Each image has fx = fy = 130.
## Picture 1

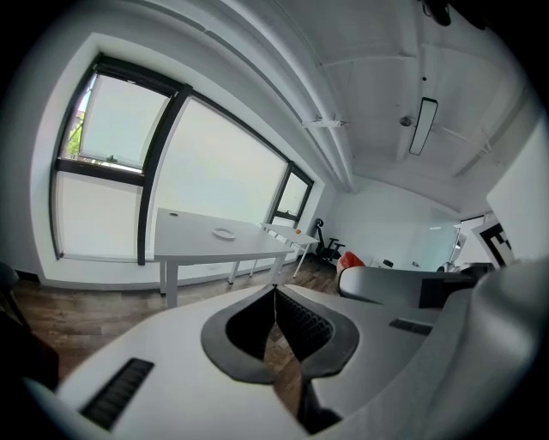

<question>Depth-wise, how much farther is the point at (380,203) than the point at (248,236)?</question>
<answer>1448 mm</answer>
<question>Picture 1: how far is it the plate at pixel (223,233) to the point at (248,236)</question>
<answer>189 mm</answer>
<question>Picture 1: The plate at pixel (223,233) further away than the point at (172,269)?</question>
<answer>yep</answer>
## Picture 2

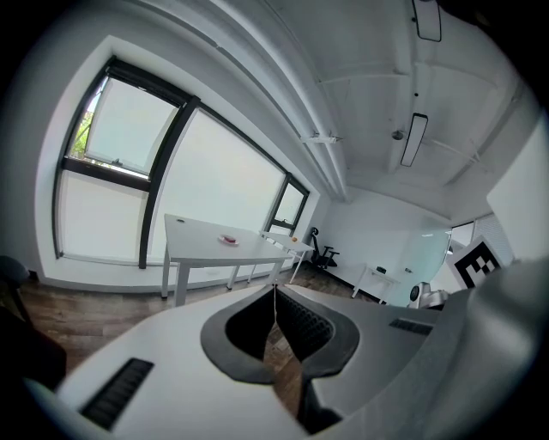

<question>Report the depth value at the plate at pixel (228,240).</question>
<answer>793 mm</answer>
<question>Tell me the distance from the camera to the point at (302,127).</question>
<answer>1079 mm</answer>
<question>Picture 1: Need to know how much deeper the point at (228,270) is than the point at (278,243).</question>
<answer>454 mm</answer>
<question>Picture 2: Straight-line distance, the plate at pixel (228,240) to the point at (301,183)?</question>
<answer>1797 mm</answer>
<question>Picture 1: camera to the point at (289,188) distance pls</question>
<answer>2065 mm</answer>
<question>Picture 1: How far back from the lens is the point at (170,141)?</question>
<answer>792 mm</answer>
